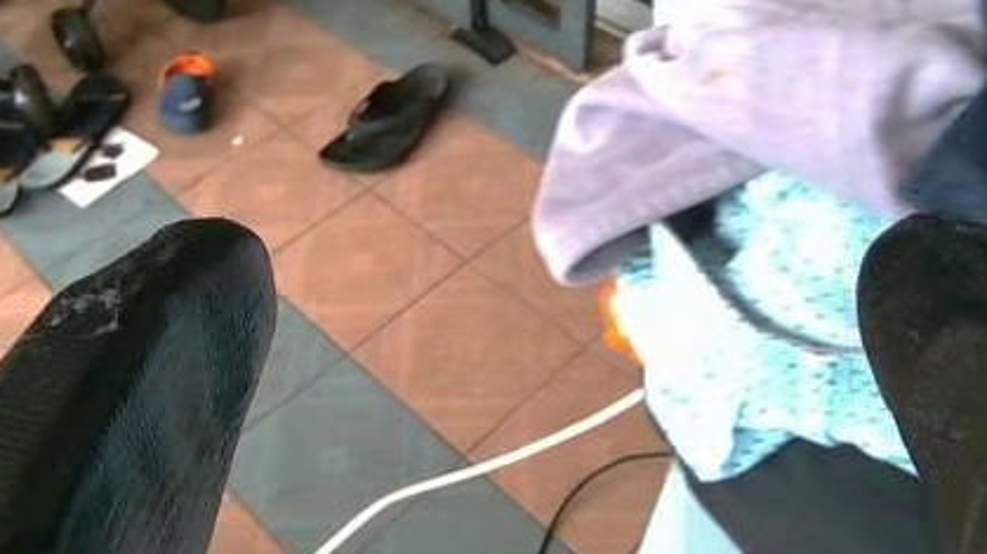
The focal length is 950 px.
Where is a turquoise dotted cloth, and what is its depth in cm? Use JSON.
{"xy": [736, 312], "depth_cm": 27.9}
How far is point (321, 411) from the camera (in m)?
0.99
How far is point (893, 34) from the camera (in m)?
0.28
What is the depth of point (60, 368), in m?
0.07
